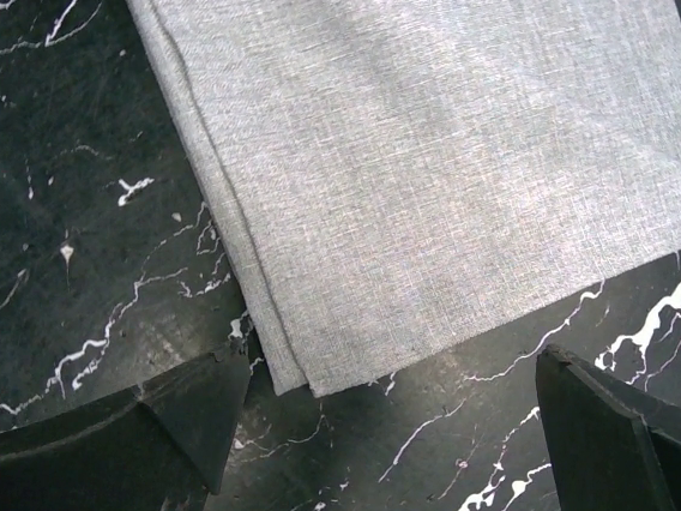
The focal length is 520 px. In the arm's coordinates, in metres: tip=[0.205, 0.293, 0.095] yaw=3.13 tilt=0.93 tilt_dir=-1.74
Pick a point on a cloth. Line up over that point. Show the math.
Cloth: pixel (457, 152)
Going straight down, the gripper lands at: (360, 342)
Gap right in the image ≈ 0.045 m
Gap up in the image ≈ 0.084 m
Image right, in the arm's axes = (cos(yaw), sin(yaw)) = (cos(3.13), sin(3.13)) = (-1.000, 0.012)
Image up, in the arm's axes = (-sin(yaw), cos(yaw)) = (-0.012, -1.000)
Move = gap right × image right + gap up × image up = 0.045 × (-1.000, 0.012) + 0.084 × (-0.012, -1.000) = (-0.046, -0.083) m
Goal = tip + move = (0.205, 0.293) + (-0.046, -0.083) = (0.159, 0.210) m
Distance to move = √((-0.046)² + (-0.083)²) = 0.095 m
Lined up to begin with (within 0.02 m)? 0.095 ≥ 0.02, so no
